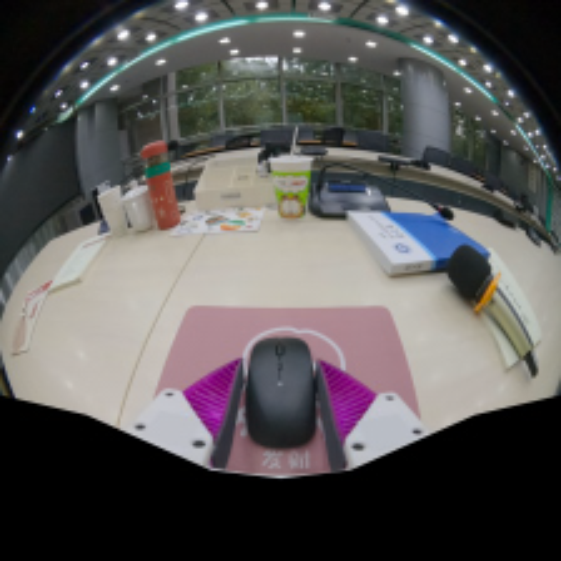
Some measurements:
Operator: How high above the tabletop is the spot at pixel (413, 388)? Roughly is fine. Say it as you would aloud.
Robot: Zero centimetres.
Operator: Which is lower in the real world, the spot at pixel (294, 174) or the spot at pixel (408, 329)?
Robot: The spot at pixel (408, 329).
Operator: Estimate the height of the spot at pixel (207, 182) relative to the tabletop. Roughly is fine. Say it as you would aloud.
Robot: Seven centimetres.
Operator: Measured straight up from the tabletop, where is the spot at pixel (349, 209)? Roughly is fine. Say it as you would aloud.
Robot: Two centimetres.
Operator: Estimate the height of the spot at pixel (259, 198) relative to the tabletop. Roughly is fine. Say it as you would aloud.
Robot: Two centimetres.
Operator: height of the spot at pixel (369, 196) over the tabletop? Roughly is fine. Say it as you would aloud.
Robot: Four centimetres.
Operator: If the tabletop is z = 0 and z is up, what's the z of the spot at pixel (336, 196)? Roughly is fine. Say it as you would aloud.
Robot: Four centimetres.
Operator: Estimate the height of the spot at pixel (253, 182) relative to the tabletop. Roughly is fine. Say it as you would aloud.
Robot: Six centimetres.
